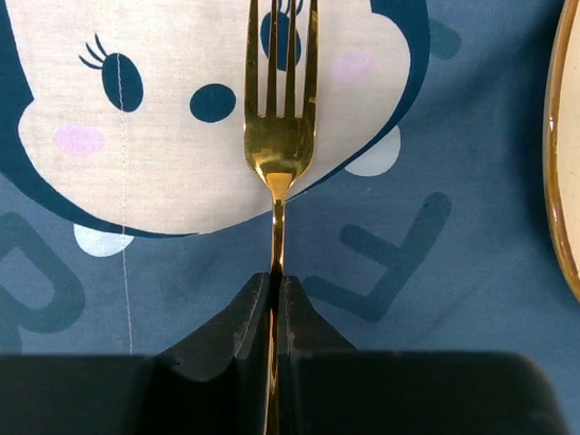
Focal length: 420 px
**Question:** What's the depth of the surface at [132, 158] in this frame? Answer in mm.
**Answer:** 146

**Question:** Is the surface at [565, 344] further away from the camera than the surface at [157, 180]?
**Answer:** yes

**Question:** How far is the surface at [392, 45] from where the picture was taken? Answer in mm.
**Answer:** 146

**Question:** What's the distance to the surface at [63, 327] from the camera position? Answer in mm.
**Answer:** 155

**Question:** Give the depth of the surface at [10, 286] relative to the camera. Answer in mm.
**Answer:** 151

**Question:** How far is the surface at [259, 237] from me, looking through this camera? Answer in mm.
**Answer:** 154

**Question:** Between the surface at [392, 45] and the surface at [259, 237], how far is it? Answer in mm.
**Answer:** 82

